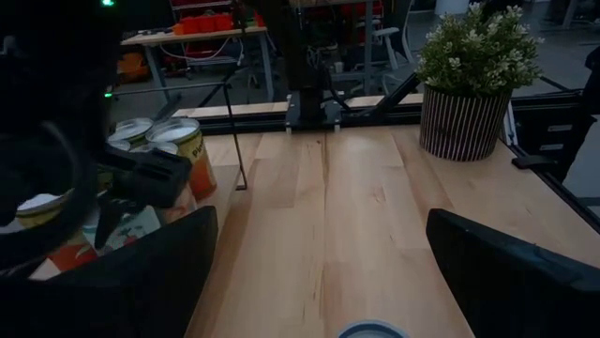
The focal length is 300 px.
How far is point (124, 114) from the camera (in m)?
3.38
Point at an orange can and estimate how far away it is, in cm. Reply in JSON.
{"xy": [178, 130], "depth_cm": 37.6}
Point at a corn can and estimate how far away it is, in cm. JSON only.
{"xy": [38, 210], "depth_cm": 27.2}
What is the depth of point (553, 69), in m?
3.29
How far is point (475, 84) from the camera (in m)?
0.46
